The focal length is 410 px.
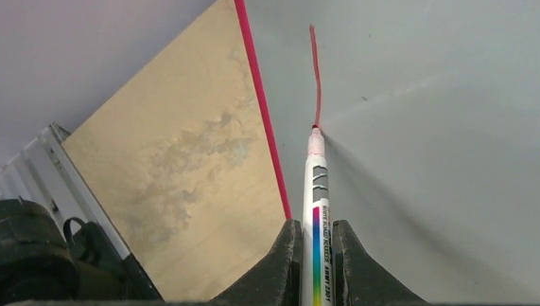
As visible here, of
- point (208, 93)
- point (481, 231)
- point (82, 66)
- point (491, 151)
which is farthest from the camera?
point (82, 66)

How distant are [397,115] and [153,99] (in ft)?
1.393

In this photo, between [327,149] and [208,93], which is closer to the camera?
[327,149]

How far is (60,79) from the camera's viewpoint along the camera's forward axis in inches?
22.30

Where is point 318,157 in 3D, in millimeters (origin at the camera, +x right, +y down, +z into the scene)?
(22, 2, 183)

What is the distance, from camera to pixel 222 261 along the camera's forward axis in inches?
14.92

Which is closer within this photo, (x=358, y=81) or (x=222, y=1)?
(x=358, y=81)

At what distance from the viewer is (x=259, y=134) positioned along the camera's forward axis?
440 mm

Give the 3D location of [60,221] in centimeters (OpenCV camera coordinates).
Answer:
(-23.7, 7.9, 49.6)

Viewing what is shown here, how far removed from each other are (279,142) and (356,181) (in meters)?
0.054

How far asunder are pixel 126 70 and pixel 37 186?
0.189 meters

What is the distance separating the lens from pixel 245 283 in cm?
8.9

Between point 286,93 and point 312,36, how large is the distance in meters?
0.042

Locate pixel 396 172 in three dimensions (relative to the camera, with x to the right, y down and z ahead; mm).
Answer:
(60, 9, 190)

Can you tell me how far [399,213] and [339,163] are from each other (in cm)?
4.1

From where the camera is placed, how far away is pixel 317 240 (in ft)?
0.434

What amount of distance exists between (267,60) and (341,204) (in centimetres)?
9.1

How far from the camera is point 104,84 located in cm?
60.0

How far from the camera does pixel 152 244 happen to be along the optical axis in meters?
0.423

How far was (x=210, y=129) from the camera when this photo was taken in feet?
1.554

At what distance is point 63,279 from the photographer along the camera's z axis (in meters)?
0.315

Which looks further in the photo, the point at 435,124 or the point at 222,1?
the point at 222,1

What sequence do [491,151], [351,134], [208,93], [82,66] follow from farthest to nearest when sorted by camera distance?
[82,66]
[208,93]
[351,134]
[491,151]
